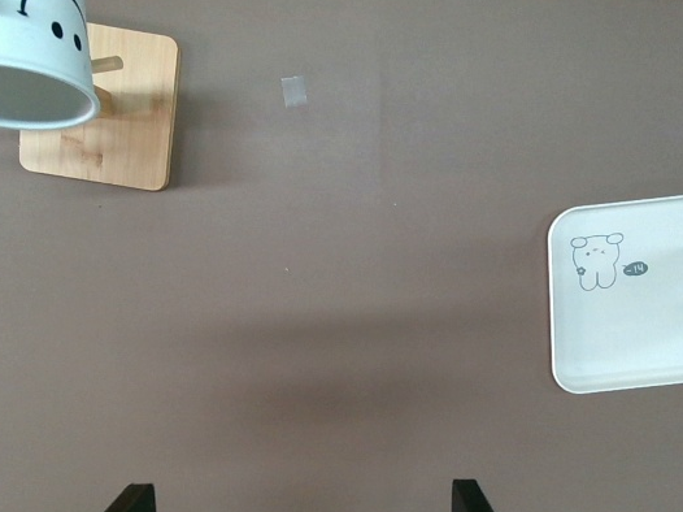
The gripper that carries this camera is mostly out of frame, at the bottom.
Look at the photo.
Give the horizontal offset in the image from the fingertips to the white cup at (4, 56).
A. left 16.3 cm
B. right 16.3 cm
A
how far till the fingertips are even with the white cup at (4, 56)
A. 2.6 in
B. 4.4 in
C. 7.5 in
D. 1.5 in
B
